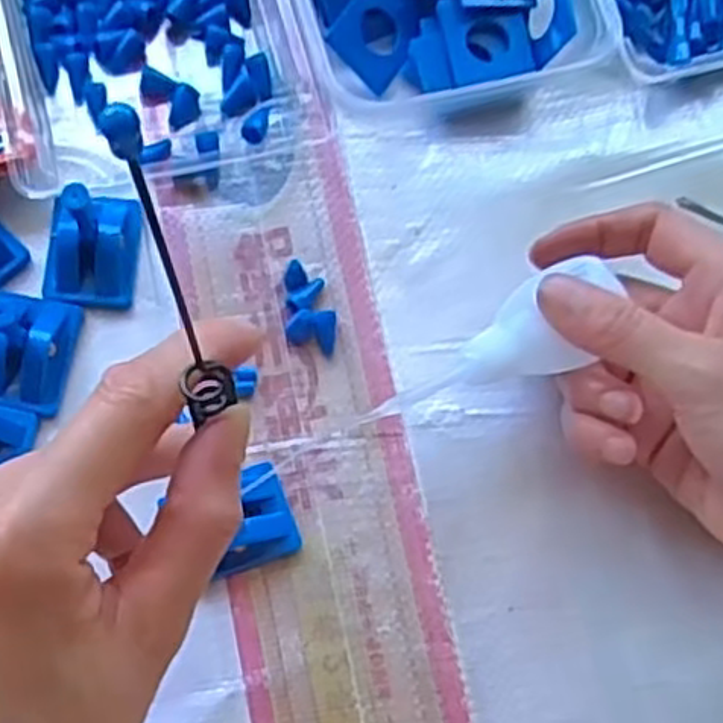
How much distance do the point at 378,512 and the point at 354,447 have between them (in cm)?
2.6

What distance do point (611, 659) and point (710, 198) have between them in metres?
0.183

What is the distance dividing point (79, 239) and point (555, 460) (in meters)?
0.193

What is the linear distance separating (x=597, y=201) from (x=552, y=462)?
10.9 centimetres

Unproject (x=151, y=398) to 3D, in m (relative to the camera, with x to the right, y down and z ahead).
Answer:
(-0.049, 0.009, 0.221)

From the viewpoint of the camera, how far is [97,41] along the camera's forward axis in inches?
15.98

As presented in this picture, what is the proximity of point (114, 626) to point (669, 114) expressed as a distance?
1.059 feet

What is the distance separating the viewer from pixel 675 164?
417 millimetres

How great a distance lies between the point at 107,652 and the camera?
0.211 metres

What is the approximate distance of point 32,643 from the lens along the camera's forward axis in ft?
0.655

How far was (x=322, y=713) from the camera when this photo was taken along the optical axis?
32.1cm

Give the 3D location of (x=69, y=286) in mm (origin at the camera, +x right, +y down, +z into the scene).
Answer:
(-111, -27, 365)

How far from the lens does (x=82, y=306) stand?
36.7 cm

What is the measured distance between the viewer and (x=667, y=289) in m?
0.361

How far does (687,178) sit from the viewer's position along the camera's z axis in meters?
0.413

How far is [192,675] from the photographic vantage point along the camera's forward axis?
1.054ft

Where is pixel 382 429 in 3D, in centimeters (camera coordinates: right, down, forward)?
(0.6, 2.6, 36.3)
